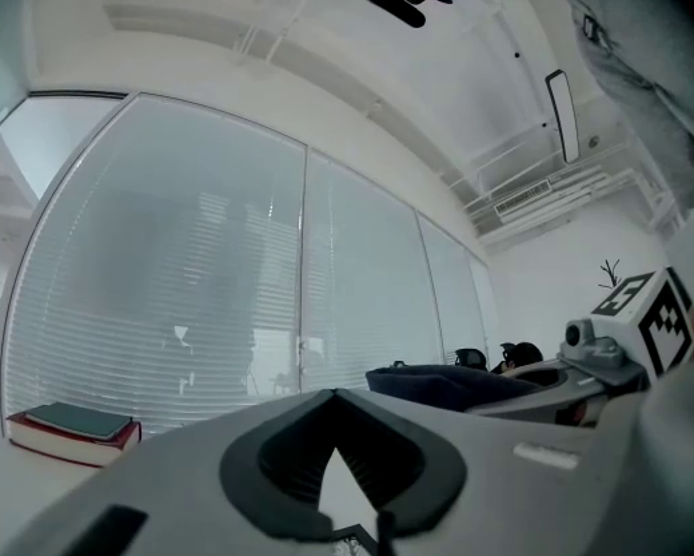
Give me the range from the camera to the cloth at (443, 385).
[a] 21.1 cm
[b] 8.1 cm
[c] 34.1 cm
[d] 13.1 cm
[d] 13.1 cm
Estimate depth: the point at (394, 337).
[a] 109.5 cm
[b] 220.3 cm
[a] 109.5 cm
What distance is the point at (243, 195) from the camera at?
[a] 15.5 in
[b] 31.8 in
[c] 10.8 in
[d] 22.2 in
[b] 31.8 in
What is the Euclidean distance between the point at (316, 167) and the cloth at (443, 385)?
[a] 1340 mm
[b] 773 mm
[a] 1340 mm
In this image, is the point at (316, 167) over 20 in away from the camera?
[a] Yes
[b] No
[a] Yes
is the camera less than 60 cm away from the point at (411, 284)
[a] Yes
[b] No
[b] No
